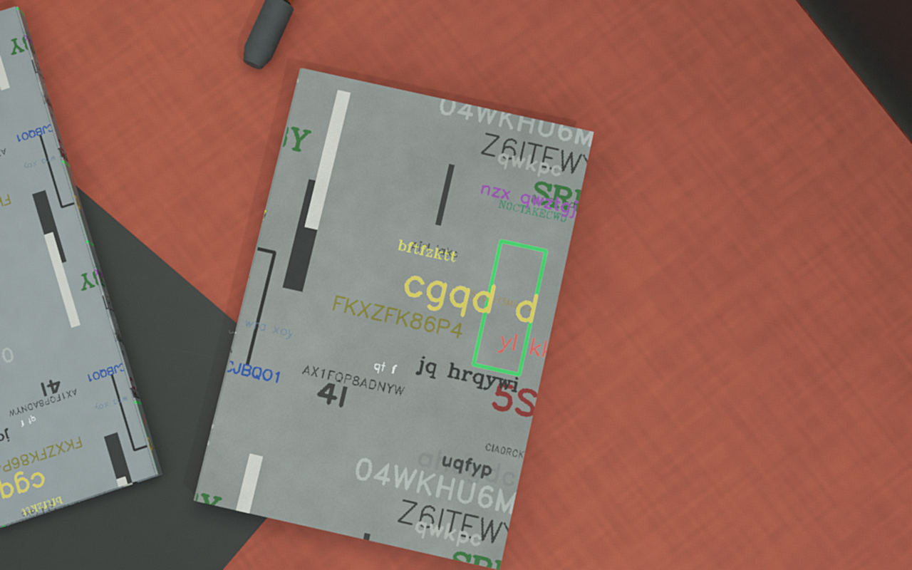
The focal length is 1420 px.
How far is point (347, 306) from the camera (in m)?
0.675
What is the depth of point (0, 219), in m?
0.685
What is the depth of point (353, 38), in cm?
71.2
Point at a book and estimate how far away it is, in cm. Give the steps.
Pixel: (396, 318)
Endpoints: (346, 534), (443, 99)
Size in pixels = sqrt((443 - 346)**2 + (534 - 99)**2) = 446 px
Physical size ~ 21.2 cm
Depth = focal length * physical size / size in pixels = 1420 * 21.2 / 446 = 67.5 cm
